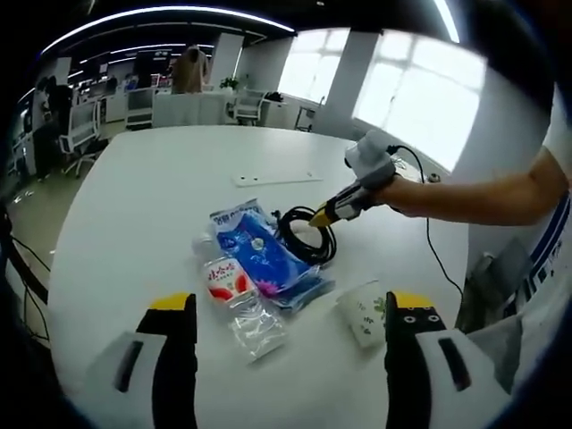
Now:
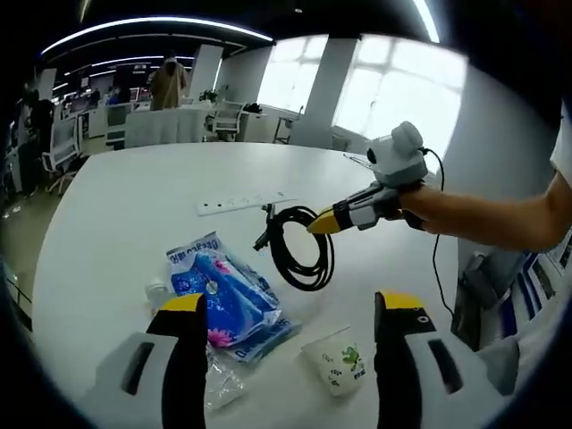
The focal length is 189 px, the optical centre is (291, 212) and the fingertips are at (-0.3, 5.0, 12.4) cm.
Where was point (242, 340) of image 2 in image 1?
[287, 288]
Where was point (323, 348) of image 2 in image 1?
[356, 298]
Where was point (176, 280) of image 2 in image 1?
[222, 237]
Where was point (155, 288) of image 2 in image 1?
[204, 241]
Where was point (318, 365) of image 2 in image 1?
[349, 317]
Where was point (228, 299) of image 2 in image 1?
[273, 255]
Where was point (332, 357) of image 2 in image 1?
[365, 305]
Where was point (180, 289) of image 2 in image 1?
[226, 245]
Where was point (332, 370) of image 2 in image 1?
[365, 318]
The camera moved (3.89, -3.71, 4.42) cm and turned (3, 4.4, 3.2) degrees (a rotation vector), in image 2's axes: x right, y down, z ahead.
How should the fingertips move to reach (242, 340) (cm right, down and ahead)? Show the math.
Match in image 1: (287, 288)
Lens distortion: too large to triangulate
Estimated depth: about 17.6 cm
Right of the camera: about -5.6 cm
Down from the camera: about 14.8 cm
Offset = (right, down, depth) - fingertips = (-5.6, 14.8, 17.6) - (-0.3, 5.0, 12.4) = (-5.3, 9.8, 5.2) cm
Between the fingers? no
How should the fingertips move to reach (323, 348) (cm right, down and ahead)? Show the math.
Match in image 1: (356, 298)
Lens distortion: too large to triangulate
Estimated depth: about 16.7 cm
Right of the camera: about 3.5 cm
Down from the camera: about 15.1 cm
Offset = (right, down, depth) - fingertips = (3.5, 15.1, 16.7) - (-0.3, 5.0, 12.4) = (3.8, 10.1, 4.3) cm
Between the fingers? no
